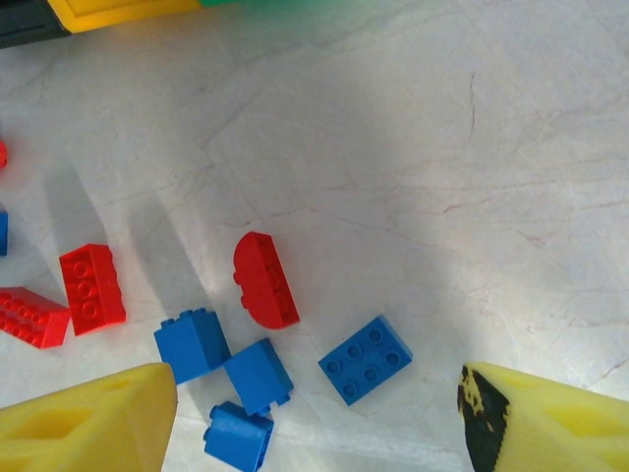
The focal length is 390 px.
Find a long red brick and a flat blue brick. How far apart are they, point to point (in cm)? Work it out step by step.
Long red brick: at (30, 317), depth ≈ 30.4 cm
Flat blue brick: at (366, 359), depth ≈ 22.9 cm
Gap across the image ≈ 25.6 cm
Depth gap = 30.4 - 22.9 = 7.5 cm
Total distance = √(gap across the image² + depth gap²) = √(25.6² + 7.5²) = 26.7 cm
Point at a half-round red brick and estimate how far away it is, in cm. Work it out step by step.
Pixel: (265, 281)
Opposite edges: (245, 235), (277, 329)
Span in the image = √((277 - 245)² + (329 - 235)²) = 99 px
Real span ≈ 6.2 cm
Depth = focal length · real span / span in the image = 390 · 6.2 / 99 = 24.4 cm
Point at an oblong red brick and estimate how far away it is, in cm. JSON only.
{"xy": [91, 288], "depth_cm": 28.8}
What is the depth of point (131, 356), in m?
0.298
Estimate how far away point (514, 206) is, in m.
0.230
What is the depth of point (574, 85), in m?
0.227
